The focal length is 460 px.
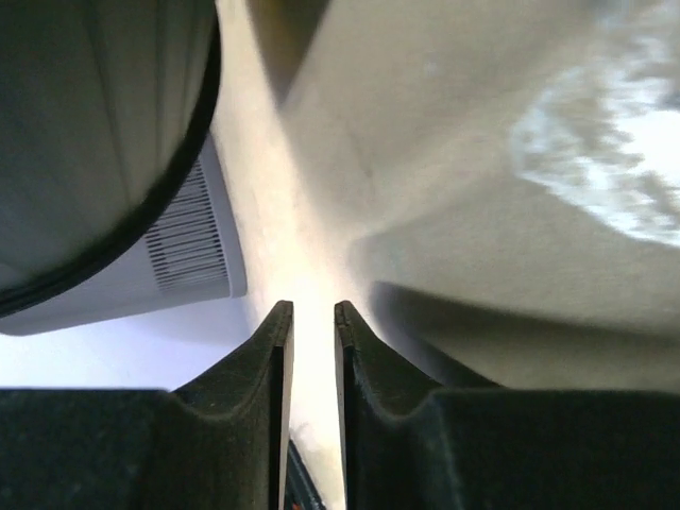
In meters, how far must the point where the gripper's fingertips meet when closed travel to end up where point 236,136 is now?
0.23

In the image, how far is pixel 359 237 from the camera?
0.478 ft

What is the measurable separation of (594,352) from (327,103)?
0.10 metres

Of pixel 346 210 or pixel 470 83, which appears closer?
pixel 470 83

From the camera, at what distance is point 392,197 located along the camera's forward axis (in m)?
0.12

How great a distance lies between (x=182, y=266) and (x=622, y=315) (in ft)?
1.78

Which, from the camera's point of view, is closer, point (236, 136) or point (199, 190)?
point (236, 136)

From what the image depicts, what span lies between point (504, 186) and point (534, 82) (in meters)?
0.02

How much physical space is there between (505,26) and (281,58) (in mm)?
127

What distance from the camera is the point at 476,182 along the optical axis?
0.08 meters

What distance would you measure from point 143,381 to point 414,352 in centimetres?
74.9

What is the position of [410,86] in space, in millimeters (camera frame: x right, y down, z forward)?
(14, -34, 93)

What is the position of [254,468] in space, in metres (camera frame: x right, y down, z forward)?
(-0.014, 0.034, 0.071)

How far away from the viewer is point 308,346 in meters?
0.28

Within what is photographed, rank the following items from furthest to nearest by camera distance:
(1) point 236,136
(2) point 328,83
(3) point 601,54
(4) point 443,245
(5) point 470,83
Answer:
(1) point 236,136 > (2) point 328,83 > (4) point 443,245 > (5) point 470,83 > (3) point 601,54

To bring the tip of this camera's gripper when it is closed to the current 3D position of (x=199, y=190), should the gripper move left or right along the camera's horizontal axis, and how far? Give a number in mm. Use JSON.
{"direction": "left", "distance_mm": 160}

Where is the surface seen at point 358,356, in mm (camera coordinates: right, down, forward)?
(4, 21, 97)

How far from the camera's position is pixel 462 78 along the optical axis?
76 mm

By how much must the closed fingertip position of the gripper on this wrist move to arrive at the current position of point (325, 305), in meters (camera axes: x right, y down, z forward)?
(0.002, 0.005, 0.060)

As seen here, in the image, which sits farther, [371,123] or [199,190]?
[199,190]

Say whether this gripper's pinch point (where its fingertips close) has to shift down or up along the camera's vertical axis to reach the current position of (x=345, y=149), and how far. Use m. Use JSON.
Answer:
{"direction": "up", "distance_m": 0.049}

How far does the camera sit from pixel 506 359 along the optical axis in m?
0.09

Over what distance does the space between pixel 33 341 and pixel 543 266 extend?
835mm

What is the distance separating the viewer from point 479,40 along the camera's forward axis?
0.07 metres

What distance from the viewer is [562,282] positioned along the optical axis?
6.7 cm

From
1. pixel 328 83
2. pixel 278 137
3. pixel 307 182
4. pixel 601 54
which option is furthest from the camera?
pixel 278 137

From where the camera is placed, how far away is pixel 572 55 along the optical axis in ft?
0.18
